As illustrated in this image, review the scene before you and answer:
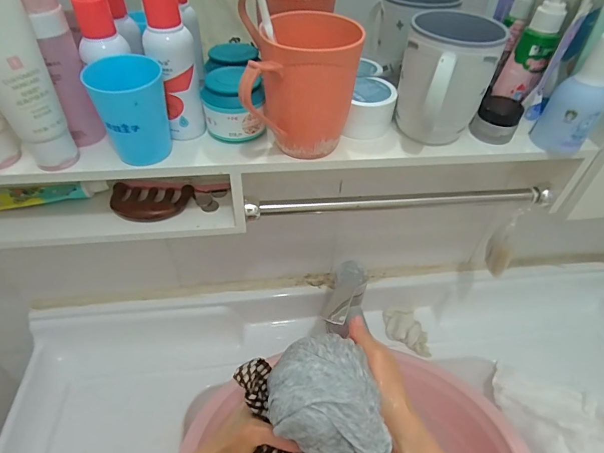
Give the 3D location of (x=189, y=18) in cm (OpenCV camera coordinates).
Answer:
(-11.1, -20.4, 38.4)

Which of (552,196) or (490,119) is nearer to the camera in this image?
(490,119)

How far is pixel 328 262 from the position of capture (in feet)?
2.147

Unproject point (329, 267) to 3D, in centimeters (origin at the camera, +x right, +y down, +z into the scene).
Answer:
(4.6, 6.9, 66.1)

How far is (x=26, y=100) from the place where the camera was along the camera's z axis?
0.313m

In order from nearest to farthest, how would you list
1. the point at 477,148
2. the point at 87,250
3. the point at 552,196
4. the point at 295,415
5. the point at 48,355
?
the point at 295,415, the point at 477,148, the point at 552,196, the point at 48,355, the point at 87,250

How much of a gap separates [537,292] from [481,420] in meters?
0.335

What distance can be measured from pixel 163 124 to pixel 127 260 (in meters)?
0.485

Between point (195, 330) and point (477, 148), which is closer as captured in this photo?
point (477, 148)

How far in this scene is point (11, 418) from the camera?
56.2cm

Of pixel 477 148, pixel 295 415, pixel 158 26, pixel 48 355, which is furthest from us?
pixel 48 355

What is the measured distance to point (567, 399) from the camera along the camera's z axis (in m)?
0.627

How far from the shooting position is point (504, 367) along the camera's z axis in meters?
0.658

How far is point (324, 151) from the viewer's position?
1.243 ft

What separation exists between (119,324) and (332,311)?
36.8 cm

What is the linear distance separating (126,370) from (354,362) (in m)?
0.460

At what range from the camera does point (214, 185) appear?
0.484 metres

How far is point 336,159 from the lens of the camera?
39.4 centimetres

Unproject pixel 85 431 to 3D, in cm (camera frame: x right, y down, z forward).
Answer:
(-32.7, 31.0, 59.1)

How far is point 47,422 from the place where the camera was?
1.908 ft

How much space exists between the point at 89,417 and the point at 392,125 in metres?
0.612

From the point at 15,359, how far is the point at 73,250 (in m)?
0.300

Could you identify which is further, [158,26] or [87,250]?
[87,250]
